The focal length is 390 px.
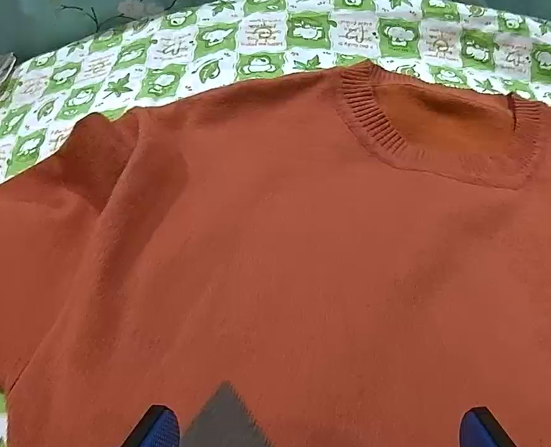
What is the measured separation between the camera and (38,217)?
213mm

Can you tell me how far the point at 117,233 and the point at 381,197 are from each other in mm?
146

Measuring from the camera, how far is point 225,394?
145 millimetres

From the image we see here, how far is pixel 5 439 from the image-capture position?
135 millimetres

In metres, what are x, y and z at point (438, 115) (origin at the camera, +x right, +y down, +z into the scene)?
(0.118, -0.086, 0.266)

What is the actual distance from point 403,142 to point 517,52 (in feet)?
0.667

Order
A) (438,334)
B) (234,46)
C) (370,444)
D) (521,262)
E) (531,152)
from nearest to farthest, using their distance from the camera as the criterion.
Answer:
(370,444) → (438,334) → (521,262) → (531,152) → (234,46)

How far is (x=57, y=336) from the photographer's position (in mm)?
158

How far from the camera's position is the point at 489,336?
0.153m

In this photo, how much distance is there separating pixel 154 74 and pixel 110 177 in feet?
0.424

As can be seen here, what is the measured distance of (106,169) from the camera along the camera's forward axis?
0.222 m

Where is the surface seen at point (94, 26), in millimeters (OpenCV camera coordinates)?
(-196, -221, 351)

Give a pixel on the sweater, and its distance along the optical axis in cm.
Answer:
[358,271], 18.3 cm

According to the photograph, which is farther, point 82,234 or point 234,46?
point 234,46

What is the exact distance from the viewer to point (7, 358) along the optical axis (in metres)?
0.155

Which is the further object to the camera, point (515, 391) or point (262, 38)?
point (262, 38)

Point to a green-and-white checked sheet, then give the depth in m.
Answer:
(389,30), 0.315 m

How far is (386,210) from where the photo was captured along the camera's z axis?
0.690 ft

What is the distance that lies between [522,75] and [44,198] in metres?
0.424
